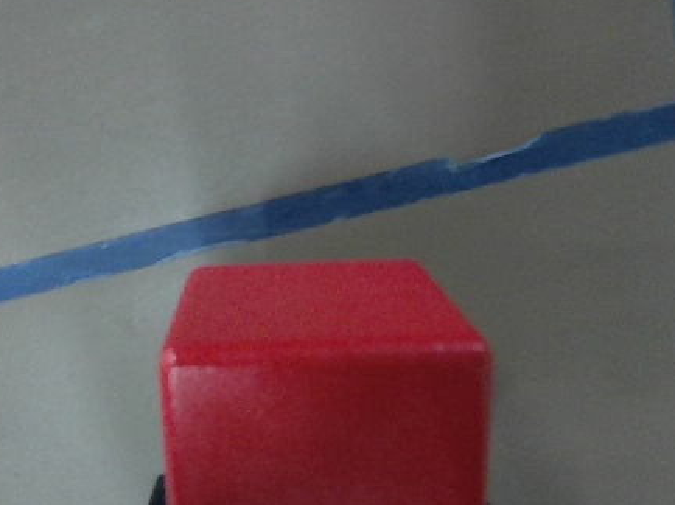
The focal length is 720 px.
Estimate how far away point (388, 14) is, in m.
0.181
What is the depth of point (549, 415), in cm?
19.8
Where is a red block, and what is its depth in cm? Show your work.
Position in the image: (324, 386)
Edge pixels: (167, 442), (486, 442)
Size in pixels = 486 - 167 = 319 px
Actual size ≈ 5.0 cm
Distance from the camera = focal length * actual size / size in pixels = 720 * 5.0 / 319 = 11.3 cm
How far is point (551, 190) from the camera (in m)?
0.185
